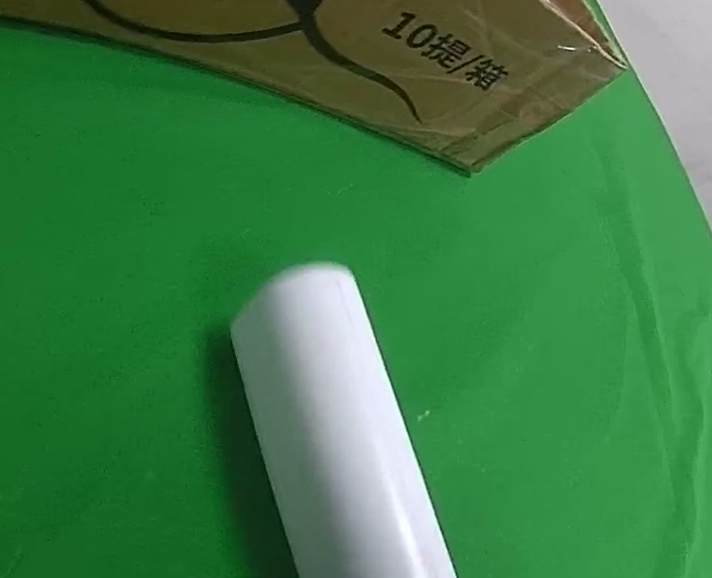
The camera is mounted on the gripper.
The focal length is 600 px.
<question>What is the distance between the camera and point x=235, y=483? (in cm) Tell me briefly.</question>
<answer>Point x=235, y=483 is at a depth of 13.2 cm.</answer>
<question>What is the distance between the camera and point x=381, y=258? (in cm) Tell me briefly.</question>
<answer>Point x=381, y=258 is at a depth of 19.9 cm.</answer>
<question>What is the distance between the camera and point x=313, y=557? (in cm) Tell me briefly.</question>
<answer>Point x=313, y=557 is at a depth of 10.8 cm.</answer>
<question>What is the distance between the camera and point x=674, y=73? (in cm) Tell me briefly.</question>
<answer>Point x=674, y=73 is at a depth of 130.4 cm.</answer>
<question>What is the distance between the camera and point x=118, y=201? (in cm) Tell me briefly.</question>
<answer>Point x=118, y=201 is at a depth of 14.7 cm.</answer>
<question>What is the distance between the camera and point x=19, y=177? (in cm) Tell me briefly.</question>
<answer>Point x=19, y=177 is at a depth of 13.1 cm.</answer>
